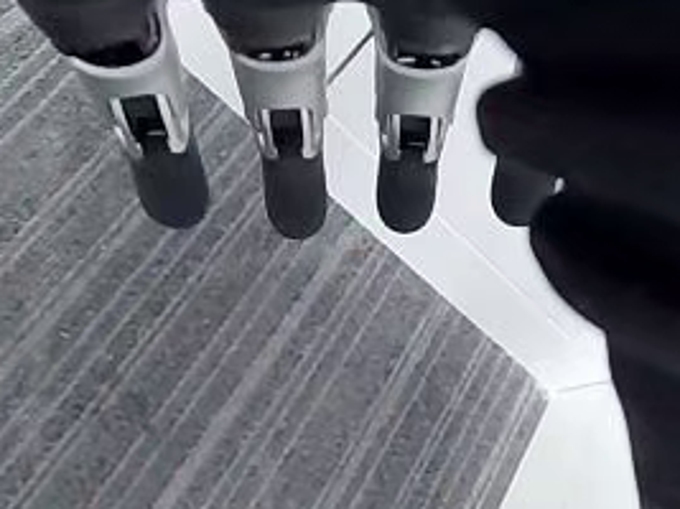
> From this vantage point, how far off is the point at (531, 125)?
6.4 centimeters
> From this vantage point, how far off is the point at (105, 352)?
53.2 centimeters
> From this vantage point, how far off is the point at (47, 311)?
52.8 centimeters
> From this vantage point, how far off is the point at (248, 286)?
57.3 centimeters
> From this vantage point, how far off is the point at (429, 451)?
59.3 centimeters
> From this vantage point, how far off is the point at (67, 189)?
55.0 centimeters
